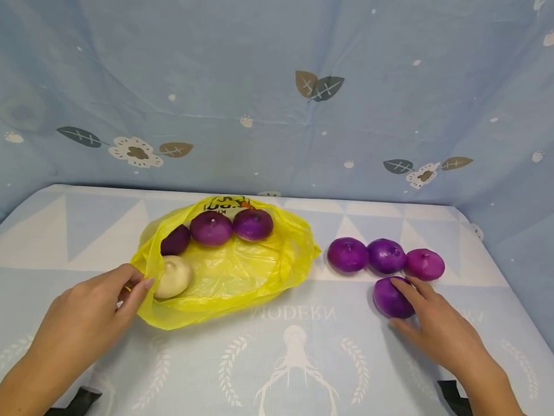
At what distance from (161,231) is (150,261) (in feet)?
0.160

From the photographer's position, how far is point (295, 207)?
0.624 meters

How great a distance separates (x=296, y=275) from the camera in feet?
1.475

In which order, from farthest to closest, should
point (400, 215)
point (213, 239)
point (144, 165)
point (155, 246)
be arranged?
point (400, 215), point (144, 165), point (213, 239), point (155, 246)

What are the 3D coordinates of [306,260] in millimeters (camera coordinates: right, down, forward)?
(49, 98, 456)

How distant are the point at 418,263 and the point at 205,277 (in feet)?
1.343

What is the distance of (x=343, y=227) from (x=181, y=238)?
1.142 feet

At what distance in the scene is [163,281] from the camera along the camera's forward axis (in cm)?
42.8

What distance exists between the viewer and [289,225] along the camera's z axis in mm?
486

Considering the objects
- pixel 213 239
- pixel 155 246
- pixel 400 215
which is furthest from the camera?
pixel 400 215

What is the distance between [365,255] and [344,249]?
4.6 centimetres

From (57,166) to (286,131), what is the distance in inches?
18.43

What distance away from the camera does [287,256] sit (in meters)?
0.520

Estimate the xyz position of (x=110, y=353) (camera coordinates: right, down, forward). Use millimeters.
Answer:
(-240, 234, 399)

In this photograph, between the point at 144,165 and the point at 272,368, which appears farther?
the point at 144,165

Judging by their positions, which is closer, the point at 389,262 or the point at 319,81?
the point at 319,81

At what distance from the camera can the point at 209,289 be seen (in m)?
0.476

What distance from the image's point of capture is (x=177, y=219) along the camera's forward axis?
402 millimetres

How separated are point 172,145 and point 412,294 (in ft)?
1.664

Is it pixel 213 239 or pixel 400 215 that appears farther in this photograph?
pixel 400 215

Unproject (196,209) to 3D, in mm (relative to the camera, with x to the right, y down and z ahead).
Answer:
(-127, 3, 434)

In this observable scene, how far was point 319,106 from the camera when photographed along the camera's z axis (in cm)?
46.8

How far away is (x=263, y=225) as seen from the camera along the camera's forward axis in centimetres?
53.0
